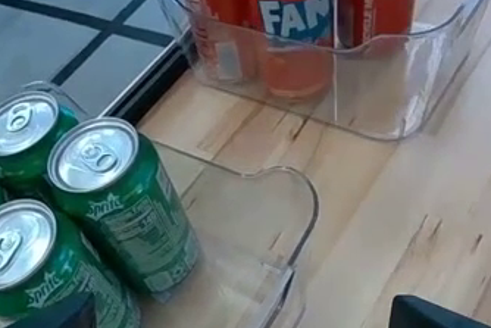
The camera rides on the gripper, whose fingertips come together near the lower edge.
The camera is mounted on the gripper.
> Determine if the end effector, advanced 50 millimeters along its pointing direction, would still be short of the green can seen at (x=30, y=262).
yes
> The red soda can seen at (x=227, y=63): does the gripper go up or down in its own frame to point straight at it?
It's up.
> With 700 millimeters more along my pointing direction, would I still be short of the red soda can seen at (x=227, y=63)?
no
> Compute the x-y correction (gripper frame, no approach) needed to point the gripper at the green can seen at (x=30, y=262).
It's 96 millimeters to the left and 39 millimeters down in the gripper's frame.
